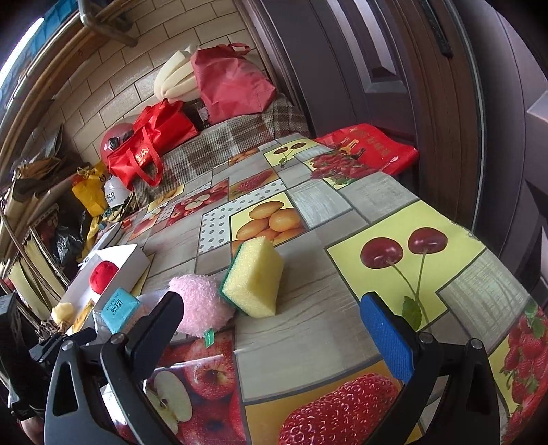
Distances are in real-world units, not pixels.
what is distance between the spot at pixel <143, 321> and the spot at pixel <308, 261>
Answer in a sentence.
The straight-line distance between the spot at pixel <143, 321> and the spot at pixel <308, 261> is 15.6cm.
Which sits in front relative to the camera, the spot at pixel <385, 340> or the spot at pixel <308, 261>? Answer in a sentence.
In the comparison between the spot at pixel <385, 340> and the spot at pixel <308, 261>, the closer to the camera is the spot at pixel <385, 340>.
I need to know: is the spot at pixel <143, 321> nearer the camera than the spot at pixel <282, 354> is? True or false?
true
